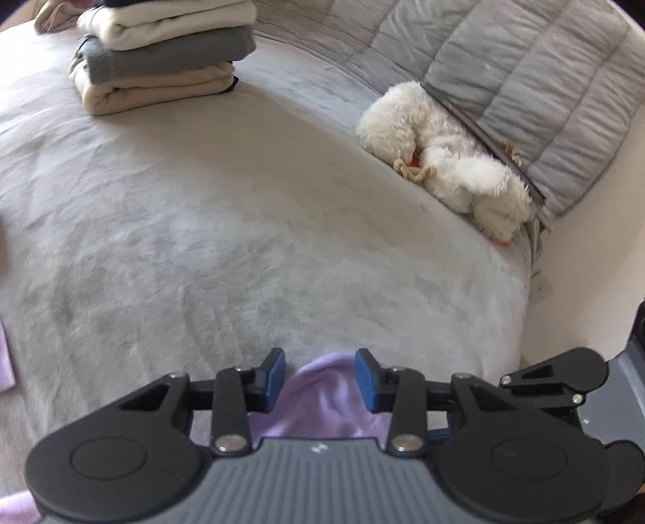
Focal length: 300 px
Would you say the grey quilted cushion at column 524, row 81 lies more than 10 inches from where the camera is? Yep.
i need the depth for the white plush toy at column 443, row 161 Approx. 13.8 inches.
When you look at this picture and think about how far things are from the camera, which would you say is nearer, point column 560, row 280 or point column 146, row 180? Point column 146, row 180.
